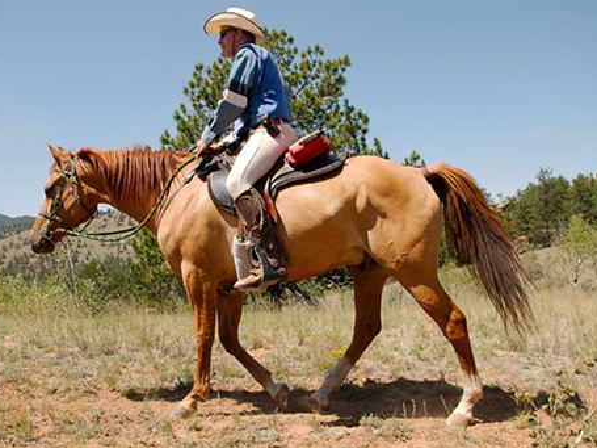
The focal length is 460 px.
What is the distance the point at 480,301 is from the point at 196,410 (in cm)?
655

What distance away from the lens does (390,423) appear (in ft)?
13.1

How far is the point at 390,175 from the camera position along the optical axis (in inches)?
167

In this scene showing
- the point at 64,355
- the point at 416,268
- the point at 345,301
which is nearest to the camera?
the point at 416,268

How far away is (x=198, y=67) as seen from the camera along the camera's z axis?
13.8 m

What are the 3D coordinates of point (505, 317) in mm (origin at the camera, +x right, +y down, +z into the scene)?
(1914, 856, 4280)

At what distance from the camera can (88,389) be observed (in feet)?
16.2

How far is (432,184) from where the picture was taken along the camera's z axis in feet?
14.8

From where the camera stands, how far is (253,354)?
20.6 feet

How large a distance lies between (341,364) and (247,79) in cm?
303

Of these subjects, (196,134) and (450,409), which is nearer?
(450,409)

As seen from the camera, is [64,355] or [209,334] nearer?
[209,334]

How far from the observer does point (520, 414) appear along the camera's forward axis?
4.05 meters

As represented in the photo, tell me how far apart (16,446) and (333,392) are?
290 centimetres

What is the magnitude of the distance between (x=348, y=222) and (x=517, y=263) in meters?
1.68

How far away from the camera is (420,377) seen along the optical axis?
529 cm

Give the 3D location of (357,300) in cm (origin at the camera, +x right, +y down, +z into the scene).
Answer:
(64, 82, 502)

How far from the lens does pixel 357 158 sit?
4.49 meters

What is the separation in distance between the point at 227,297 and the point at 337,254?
4.87 feet

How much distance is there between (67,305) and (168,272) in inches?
180

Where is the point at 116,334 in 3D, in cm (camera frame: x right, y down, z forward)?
(-262, 158, 660)

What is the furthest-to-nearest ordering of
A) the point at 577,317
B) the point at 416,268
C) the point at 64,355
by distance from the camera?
1. the point at 577,317
2. the point at 64,355
3. the point at 416,268

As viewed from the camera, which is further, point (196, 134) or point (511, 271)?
point (196, 134)
